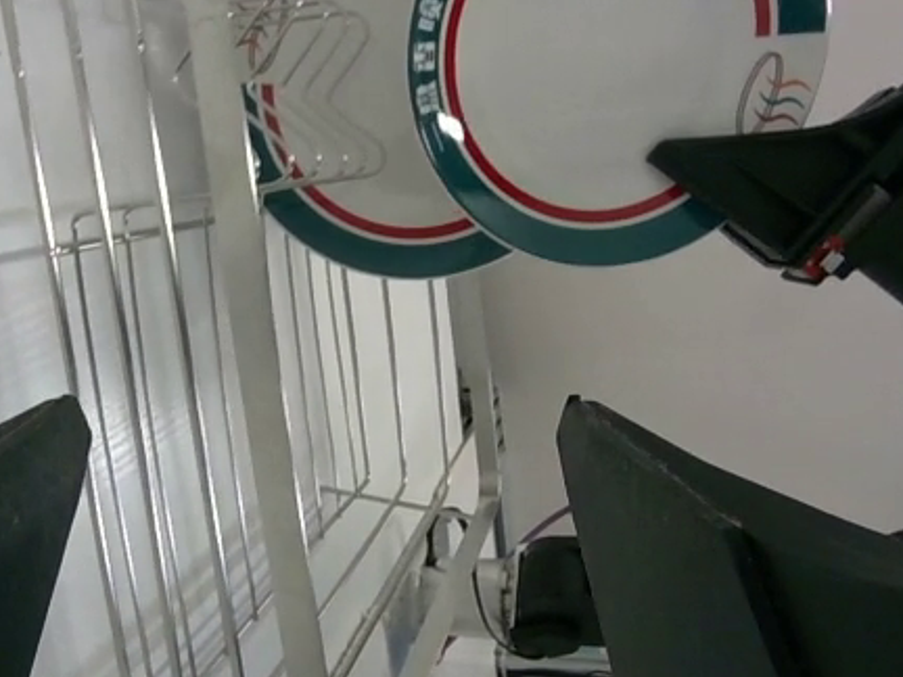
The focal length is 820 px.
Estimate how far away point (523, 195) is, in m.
0.395
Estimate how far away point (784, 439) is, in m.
0.990
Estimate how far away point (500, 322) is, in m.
1.105
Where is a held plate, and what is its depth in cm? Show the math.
Location: (609, 19)
Endpoints: (410, 39), (826, 39)
Size in pixels = 826 − 410 = 416 px
Physical size ≈ 18.6 cm
Depth = focal length × physical size ÷ size in pixels = 820 × 18.6 ÷ 416 = 36.7 cm
